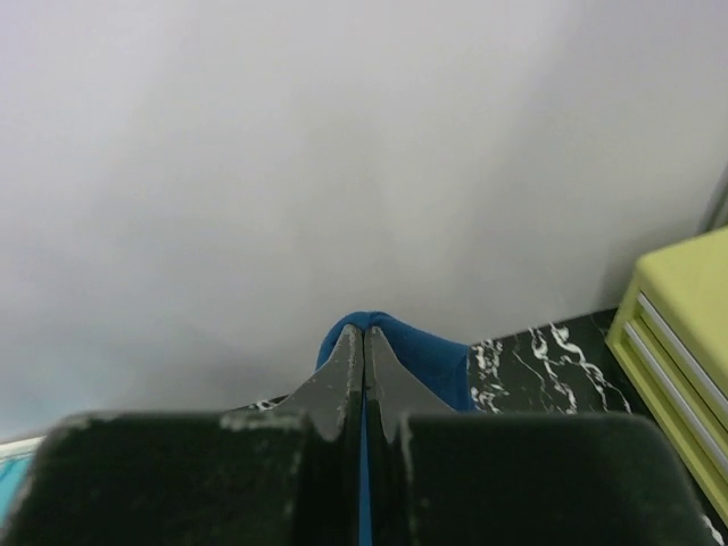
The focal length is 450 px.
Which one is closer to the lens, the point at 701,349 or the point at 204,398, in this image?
The point at 701,349.
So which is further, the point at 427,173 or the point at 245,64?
The point at 427,173.
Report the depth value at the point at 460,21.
About 34.3 cm.
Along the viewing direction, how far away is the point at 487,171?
About 45.3 cm.
